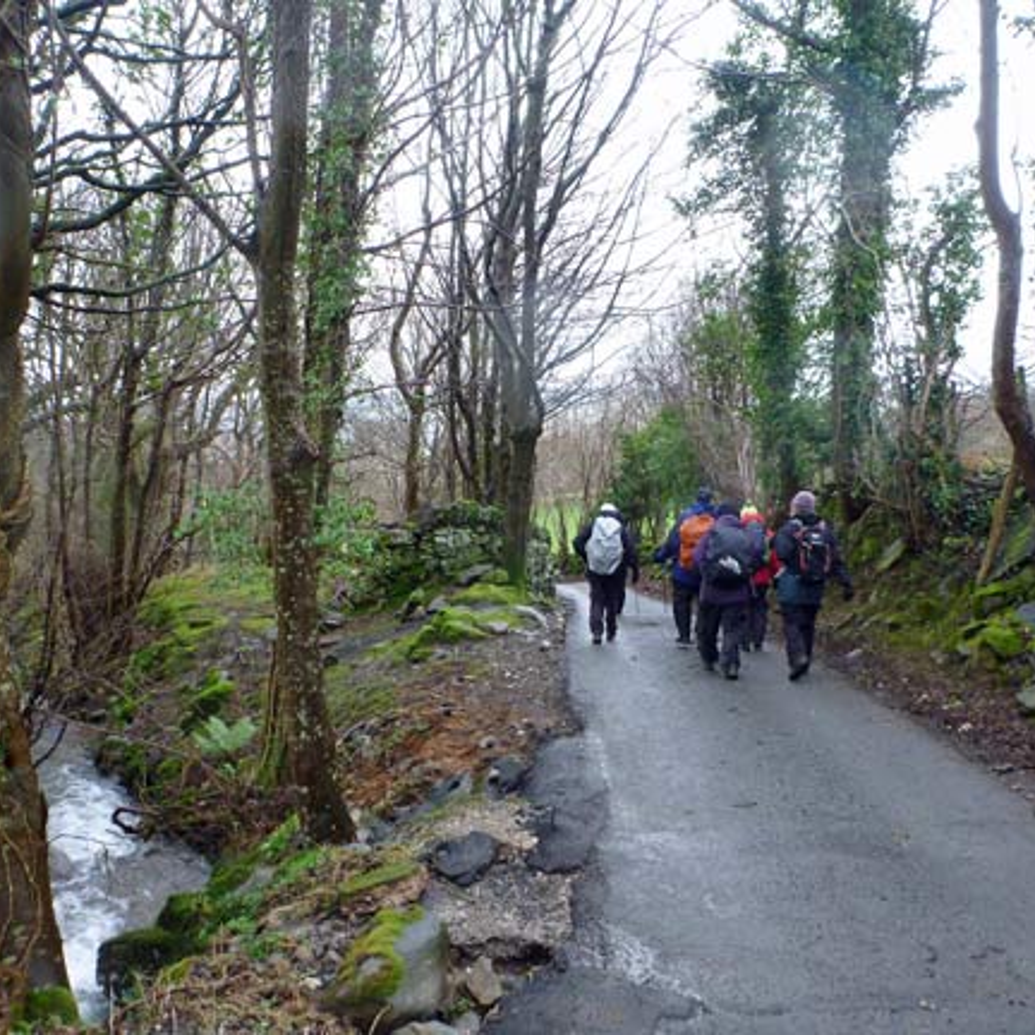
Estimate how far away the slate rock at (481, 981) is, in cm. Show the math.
Edge pixels: (471, 961), (493, 1005)
True span ≈ 22.3 cm
Apparent span = √((493 - 471)² + (1005 - 961)²) = 49 px
Focal length ≈ 950 px
Depth = focal length · true span / apparent span = 950 · 22.3 / 49 = 432.3 cm
